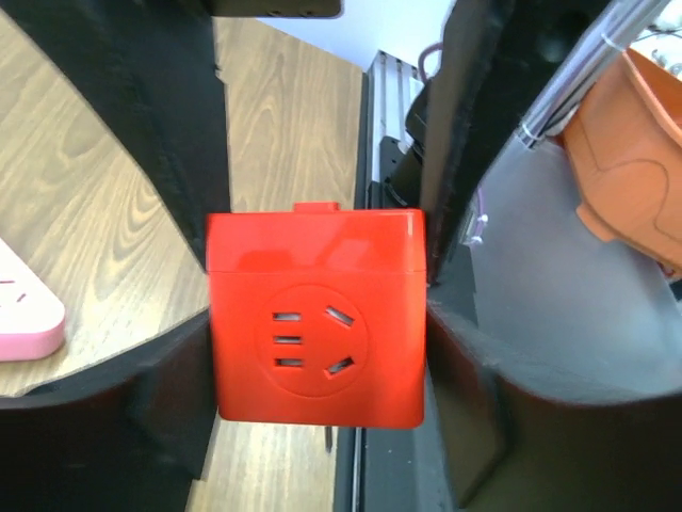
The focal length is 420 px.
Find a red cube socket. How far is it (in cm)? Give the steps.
Position in the image: (318, 285)
Edges: (313, 423), (317, 202)
Apparent size = sqrt((317 - 313)^2 + (423 - 202)^2) = 221 px
True size ≈ 6.1 cm
Depth = focal length * true size / apparent size = 420 * 6.1 / 221 = 11.6 cm
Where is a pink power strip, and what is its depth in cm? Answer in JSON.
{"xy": [32, 314], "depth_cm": 23.8}
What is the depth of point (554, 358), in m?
0.44
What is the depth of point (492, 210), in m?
0.56
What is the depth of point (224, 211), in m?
0.13
